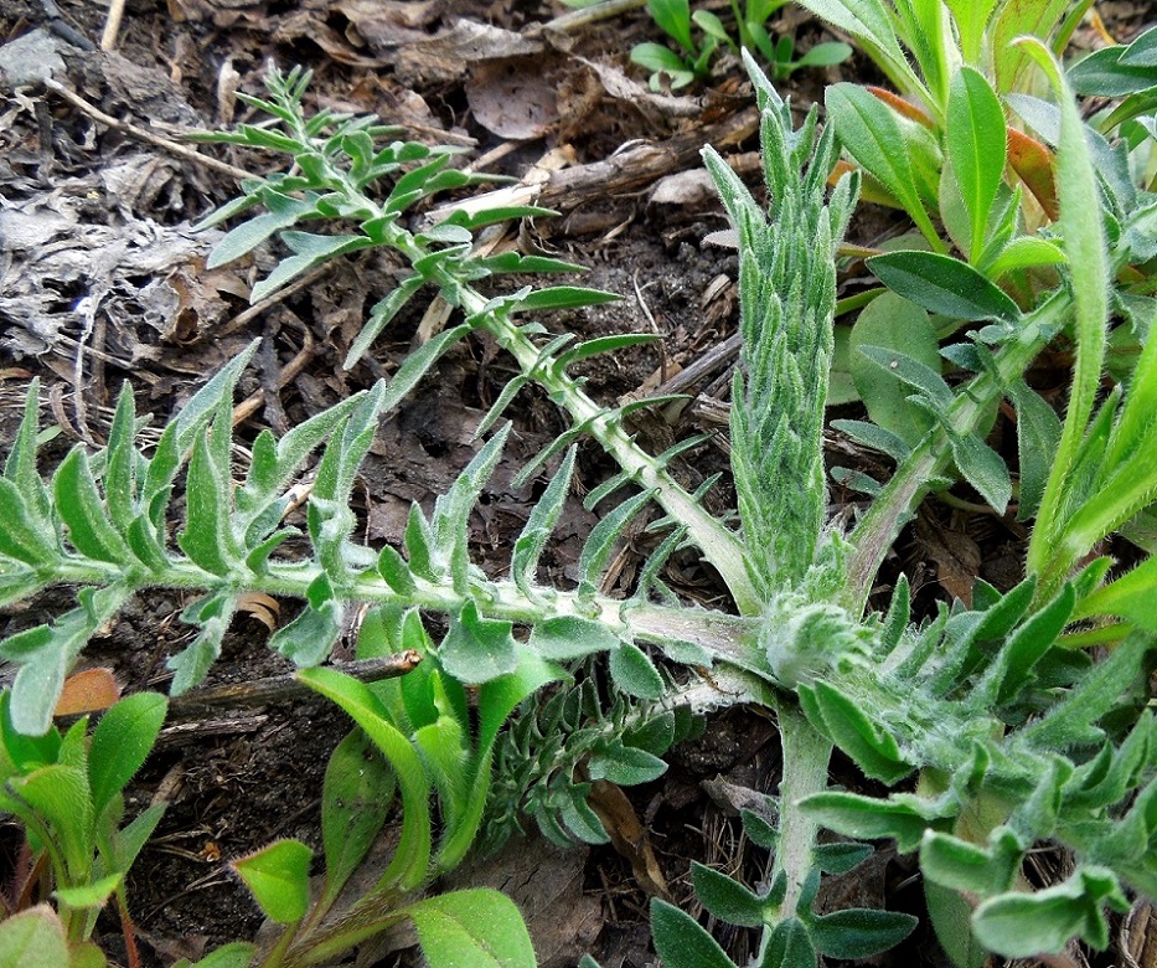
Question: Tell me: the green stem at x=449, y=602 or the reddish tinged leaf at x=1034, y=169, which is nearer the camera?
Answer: In this photo, of the green stem at x=449, y=602 and the reddish tinged leaf at x=1034, y=169, the one closer to the camera is the green stem.

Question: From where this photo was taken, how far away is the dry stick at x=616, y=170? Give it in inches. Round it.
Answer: In camera coordinates, the dry stick at x=616, y=170 has a depth of 10 in.

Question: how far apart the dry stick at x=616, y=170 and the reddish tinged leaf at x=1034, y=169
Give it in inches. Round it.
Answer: Measured point to point, the dry stick at x=616, y=170 and the reddish tinged leaf at x=1034, y=169 are 3 in apart.

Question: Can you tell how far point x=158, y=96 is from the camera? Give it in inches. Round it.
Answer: Looking through the camera, point x=158, y=96 is about 10 in away.

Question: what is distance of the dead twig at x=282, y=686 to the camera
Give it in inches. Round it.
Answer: Measured from the camera, the dead twig at x=282, y=686 is 8 in away.

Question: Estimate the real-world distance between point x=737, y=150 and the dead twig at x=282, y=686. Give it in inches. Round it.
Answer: In the real scene, point x=737, y=150 and the dead twig at x=282, y=686 are separated by 6 in, point to point.

